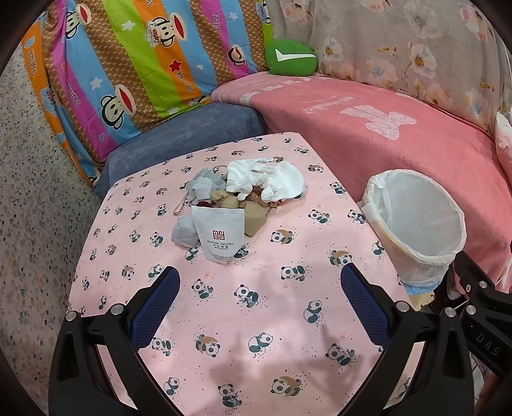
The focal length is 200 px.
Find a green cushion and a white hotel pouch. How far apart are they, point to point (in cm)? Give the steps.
Green cushion: pixel (281, 62), depth ≈ 101.6 cm
White hotel pouch: pixel (219, 227), depth ≈ 24.7 cm
Offset across the image ≈ 99.5 cm
Depth offset = 101.6 - 24.7 = 76.9 cm
Straight-line distance = √(offset across the image² + depth offset²) = √(99.5² + 76.9²) = 125.8 cm
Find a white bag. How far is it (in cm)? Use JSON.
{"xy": [416, 220], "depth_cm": 40.2}
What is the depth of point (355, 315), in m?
0.212
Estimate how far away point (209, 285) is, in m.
0.275
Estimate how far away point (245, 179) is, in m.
0.364
